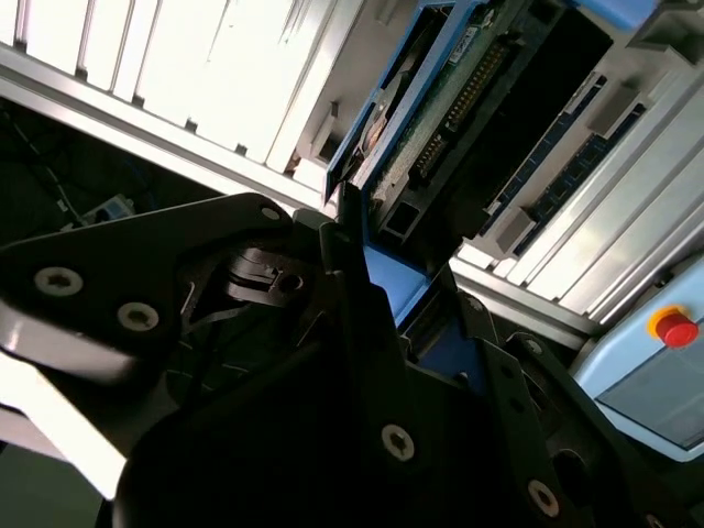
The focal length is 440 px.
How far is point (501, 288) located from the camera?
0.41 metres

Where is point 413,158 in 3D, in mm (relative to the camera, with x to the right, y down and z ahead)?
(19, -31, 130)

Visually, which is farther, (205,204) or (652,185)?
(652,185)

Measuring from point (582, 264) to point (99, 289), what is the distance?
41.2 centimetres

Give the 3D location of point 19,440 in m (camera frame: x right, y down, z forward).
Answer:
(-0.060, 0.032, 0.078)

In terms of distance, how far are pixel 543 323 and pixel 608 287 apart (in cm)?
6.8

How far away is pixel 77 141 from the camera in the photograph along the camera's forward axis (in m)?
1.15

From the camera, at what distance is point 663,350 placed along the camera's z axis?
1.345ft

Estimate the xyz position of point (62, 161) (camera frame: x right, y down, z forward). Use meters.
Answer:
(-0.782, -0.273, 1.168)

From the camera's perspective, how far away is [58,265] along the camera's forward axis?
6.9cm

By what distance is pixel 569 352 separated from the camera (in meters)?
0.46

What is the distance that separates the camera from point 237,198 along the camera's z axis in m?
0.11

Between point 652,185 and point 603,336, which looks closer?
point 652,185

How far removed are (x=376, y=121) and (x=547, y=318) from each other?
32.6 centimetres

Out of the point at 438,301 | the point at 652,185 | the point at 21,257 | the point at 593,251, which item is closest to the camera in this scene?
the point at 21,257

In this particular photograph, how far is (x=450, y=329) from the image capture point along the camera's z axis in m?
0.12

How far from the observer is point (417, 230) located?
5.18 inches

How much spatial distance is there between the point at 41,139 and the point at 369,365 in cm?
138.4

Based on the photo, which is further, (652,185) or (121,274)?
(652,185)

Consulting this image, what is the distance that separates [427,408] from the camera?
8.3cm

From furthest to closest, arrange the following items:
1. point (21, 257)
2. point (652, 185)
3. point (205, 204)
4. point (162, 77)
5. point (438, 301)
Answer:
point (652, 185) > point (162, 77) > point (438, 301) > point (205, 204) > point (21, 257)

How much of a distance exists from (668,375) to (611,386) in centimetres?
5.5

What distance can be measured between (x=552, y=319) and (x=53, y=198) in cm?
132.2
